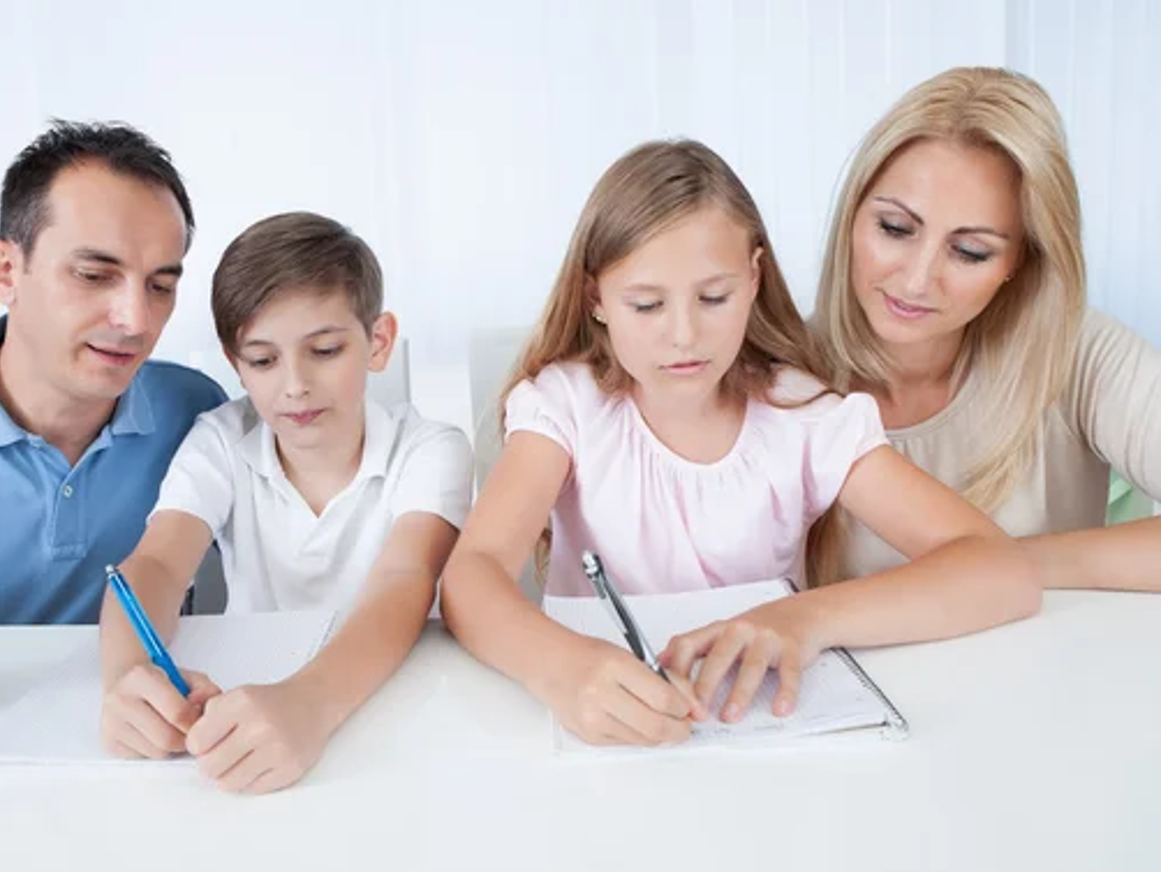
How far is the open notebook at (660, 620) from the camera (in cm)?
95.1
